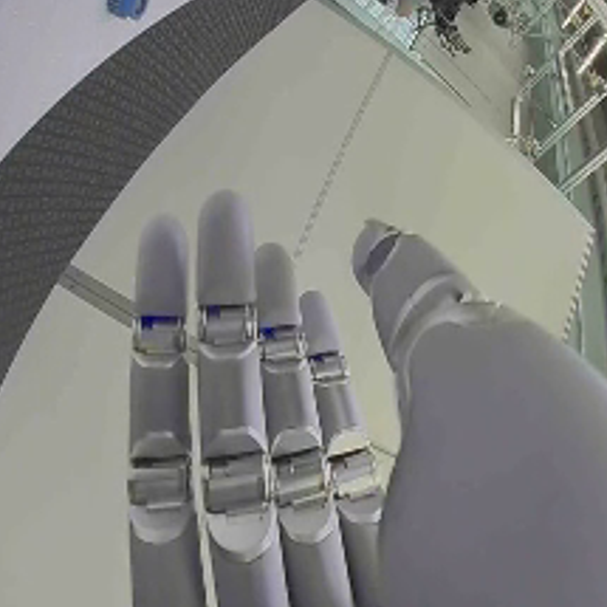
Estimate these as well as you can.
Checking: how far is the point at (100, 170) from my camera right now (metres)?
around 0.310 m
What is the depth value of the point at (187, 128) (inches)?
around 46.7 in
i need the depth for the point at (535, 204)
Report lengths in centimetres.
around 113.9 cm
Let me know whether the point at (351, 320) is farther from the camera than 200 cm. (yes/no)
no
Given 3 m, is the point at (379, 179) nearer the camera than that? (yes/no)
yes
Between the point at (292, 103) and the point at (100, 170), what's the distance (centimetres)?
around 99.2 cm
